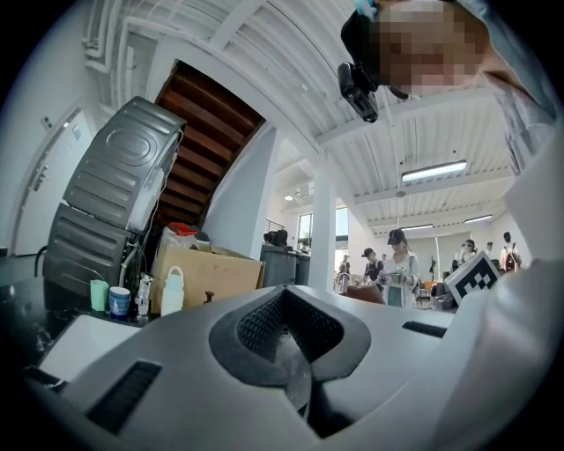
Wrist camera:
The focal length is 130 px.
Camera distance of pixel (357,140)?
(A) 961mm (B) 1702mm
B
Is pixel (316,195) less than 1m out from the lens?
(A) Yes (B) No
B
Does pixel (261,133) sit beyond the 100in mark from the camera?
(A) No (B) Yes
A
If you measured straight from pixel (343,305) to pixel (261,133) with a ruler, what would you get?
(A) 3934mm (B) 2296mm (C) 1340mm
B
